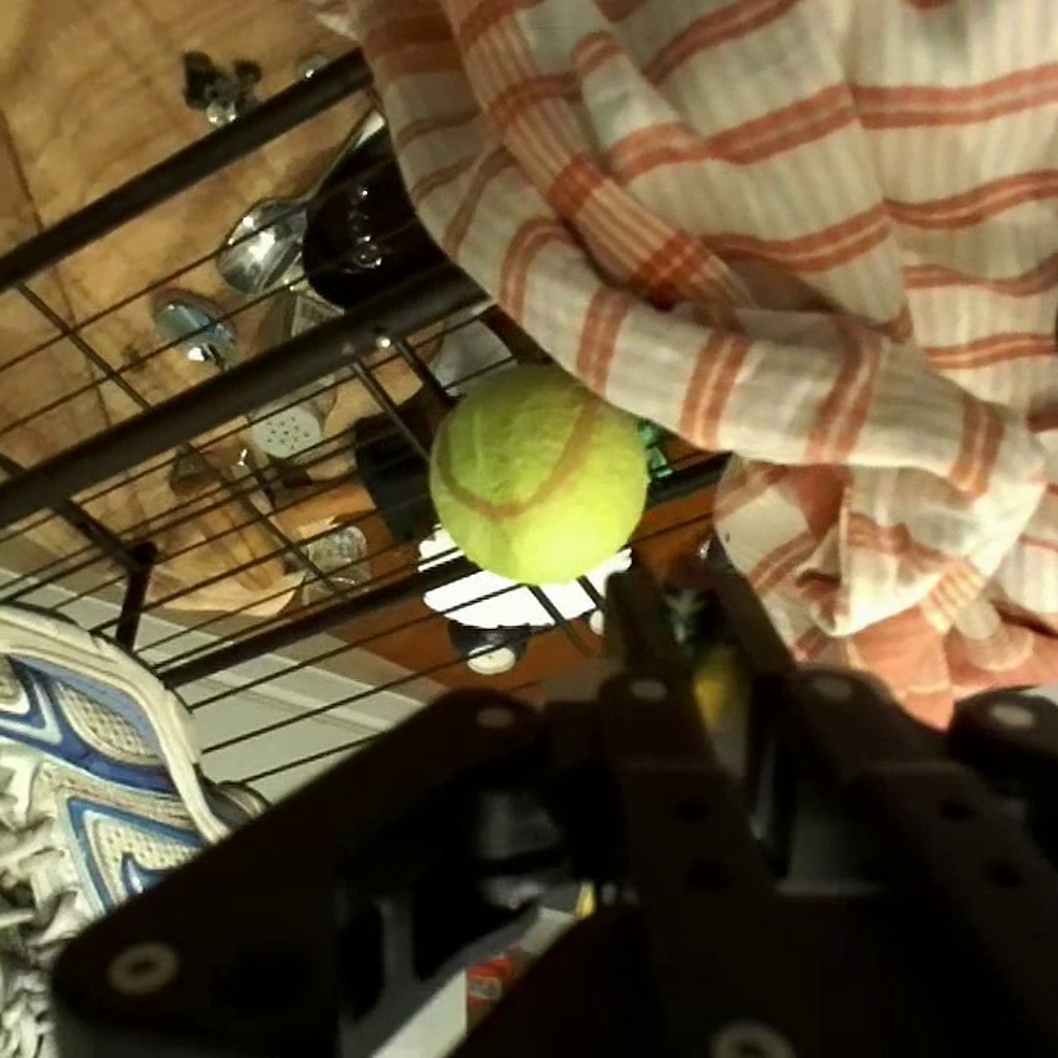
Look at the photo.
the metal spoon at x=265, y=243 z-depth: 61.7 centimetres.
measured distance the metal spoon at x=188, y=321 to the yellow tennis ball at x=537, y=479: 42.9 centimetres.
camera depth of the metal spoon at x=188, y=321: 65.2 centimetres.
